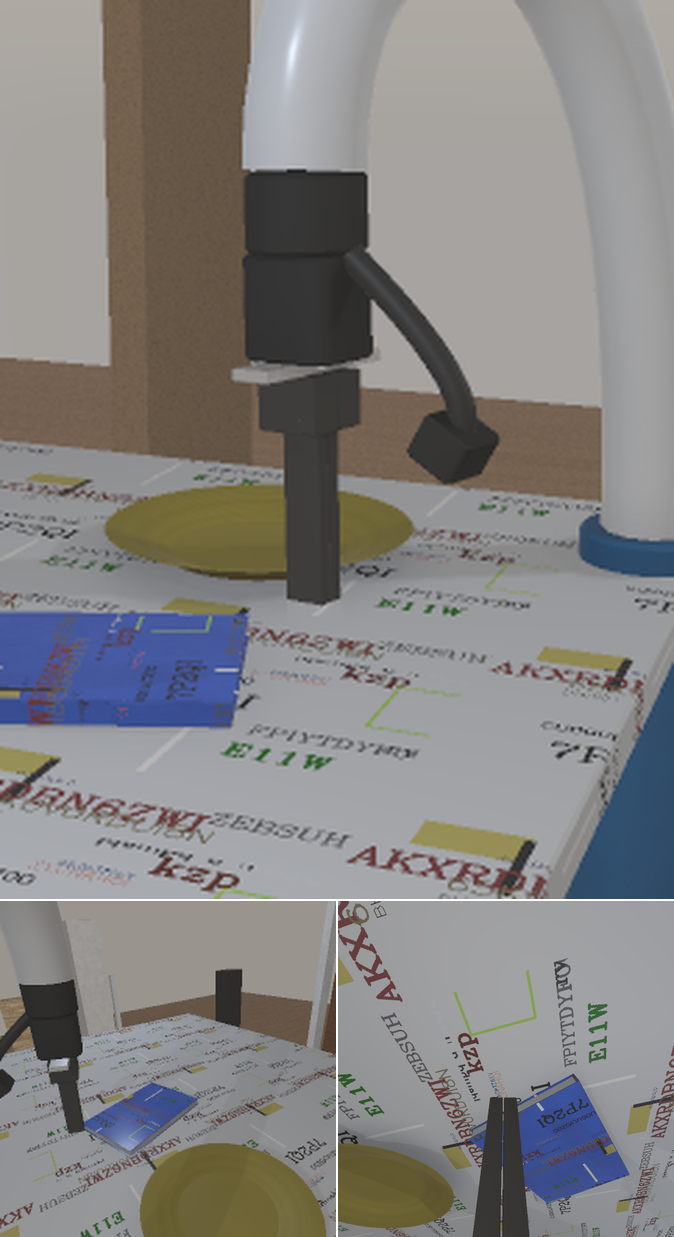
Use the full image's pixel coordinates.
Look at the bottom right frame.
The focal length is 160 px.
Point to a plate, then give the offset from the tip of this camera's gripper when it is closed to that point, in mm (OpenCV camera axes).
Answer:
(366, 1186), offset (-188, 133, 114)

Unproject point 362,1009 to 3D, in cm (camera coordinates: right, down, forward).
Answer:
(-10.6, -4.4, 11.8)

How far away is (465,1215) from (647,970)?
15.99 inches

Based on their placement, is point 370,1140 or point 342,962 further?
point 370,1140

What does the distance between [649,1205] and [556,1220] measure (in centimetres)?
17.2

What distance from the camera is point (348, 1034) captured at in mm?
126

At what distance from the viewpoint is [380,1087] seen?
15.0 centimetres

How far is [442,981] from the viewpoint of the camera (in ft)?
0.36

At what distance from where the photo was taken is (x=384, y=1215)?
24.4cm

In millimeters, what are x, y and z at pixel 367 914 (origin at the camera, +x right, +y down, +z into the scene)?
(-81, -91, 94)

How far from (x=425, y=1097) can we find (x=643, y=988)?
20.6 centimetres

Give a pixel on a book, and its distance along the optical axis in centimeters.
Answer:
[562, 1142], 17.4 centimeters

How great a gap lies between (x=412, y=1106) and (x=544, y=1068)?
0.14 metres

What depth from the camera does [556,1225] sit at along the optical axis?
1.025ft

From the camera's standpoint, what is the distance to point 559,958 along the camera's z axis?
10.6 centimetres

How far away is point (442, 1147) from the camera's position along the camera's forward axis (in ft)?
0.63

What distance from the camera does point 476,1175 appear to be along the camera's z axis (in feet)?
0.73

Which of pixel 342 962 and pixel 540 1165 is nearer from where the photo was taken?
pixel 342 962
